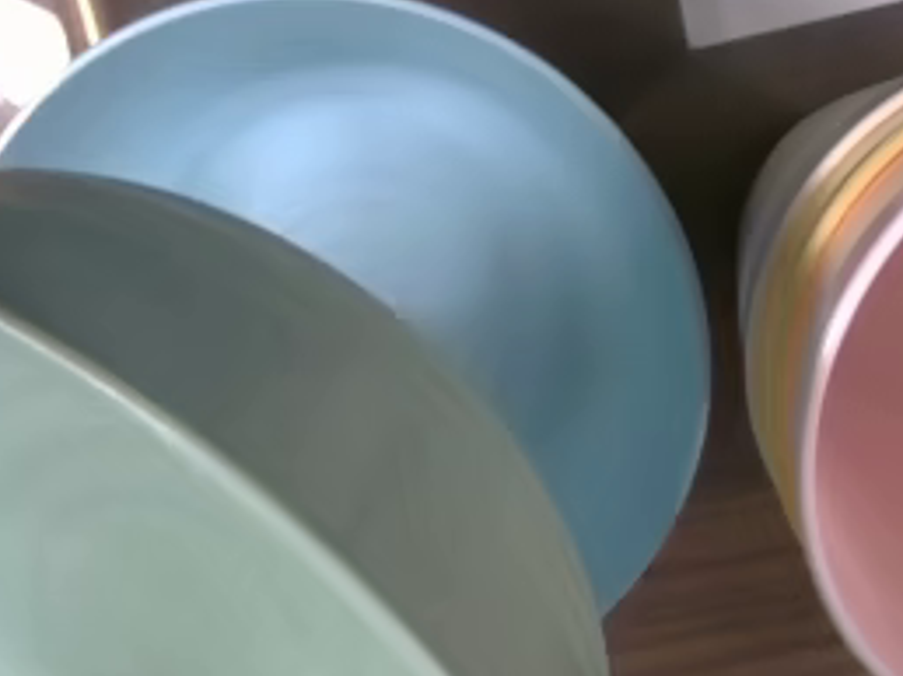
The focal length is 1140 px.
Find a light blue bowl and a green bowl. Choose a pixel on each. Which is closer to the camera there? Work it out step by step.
Light blue bowl: pixel (334, 110), depth ≈ 21.9 cm
Green bowl: pixel (54, 653), depth ≈ 12.1 cm
Compare the depths: 12.1 < 21.9
Closer: green bowl
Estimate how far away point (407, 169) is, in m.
0.223
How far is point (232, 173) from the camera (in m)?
0.221
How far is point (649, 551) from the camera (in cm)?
23.0
